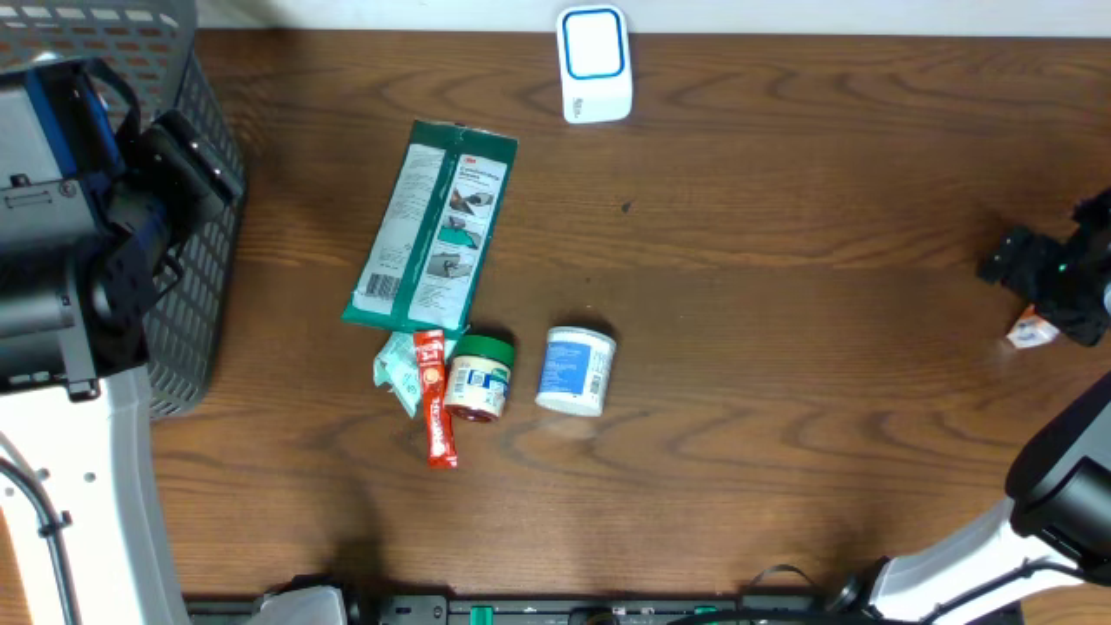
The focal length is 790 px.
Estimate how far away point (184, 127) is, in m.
0.518
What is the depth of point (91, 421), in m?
0.347
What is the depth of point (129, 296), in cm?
37.6
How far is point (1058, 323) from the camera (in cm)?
81.2
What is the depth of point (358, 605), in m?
0.702
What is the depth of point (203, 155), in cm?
52.2
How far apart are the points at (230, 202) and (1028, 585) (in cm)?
61.6
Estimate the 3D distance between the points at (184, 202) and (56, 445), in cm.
21.1
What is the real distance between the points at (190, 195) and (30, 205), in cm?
13.7
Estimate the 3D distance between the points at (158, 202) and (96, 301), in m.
0.147
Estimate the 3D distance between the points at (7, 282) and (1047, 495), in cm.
57.9
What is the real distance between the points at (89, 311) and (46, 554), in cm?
10.9
